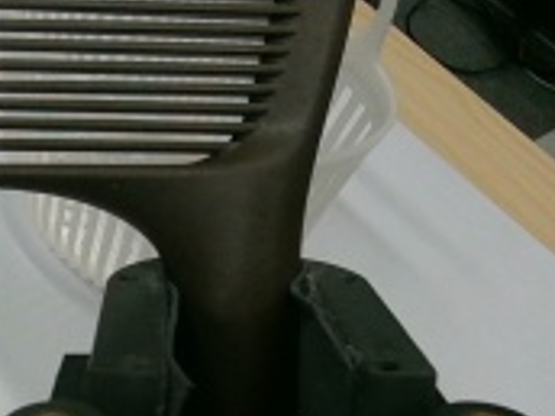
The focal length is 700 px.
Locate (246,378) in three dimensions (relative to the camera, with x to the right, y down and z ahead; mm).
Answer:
(-4, 23, 92)

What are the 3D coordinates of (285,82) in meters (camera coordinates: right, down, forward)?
(0.001, -0.016, 0.095)

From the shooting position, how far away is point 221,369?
0.302 ft

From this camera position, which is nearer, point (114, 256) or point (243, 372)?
point (243, 372)

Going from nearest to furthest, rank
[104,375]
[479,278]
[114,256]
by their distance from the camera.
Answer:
[104,375] < [114,256] < [479,278]

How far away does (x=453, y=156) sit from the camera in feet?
1.37

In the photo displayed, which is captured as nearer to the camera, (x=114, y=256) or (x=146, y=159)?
(x=146, y=159)

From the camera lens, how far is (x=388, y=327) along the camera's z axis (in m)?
0.09

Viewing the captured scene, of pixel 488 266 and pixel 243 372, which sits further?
pixel 488 266

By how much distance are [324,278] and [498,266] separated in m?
0.26

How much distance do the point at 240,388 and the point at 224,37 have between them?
1.83 inches

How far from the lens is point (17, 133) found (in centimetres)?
9.2

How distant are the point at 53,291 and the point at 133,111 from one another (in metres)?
0.18

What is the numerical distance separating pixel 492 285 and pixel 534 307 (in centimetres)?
2.0

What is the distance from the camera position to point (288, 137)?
0.10 m

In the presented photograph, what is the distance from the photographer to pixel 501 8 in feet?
5.94

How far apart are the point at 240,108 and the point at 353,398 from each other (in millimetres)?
41

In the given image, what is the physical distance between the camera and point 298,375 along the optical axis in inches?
3.69

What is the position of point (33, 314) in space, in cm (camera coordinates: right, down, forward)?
(-8.9, 3.8, 24.5)

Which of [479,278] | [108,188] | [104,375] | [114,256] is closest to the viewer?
[104,375]

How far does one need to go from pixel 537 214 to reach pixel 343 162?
23.0 cm

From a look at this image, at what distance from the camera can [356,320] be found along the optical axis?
8.5cm

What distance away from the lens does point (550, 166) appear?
440mm
